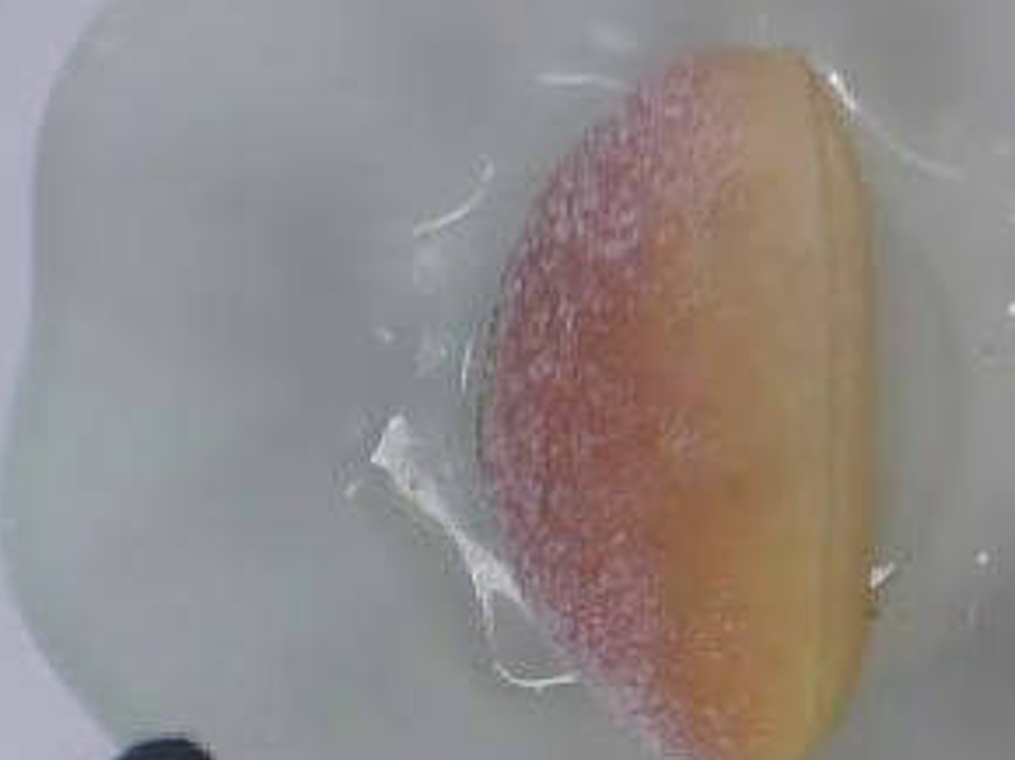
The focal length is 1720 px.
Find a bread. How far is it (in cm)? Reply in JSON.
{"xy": [691, 457], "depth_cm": 25.4}
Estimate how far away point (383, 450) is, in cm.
31.1
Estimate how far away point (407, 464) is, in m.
0.312
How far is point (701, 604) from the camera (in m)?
0.257
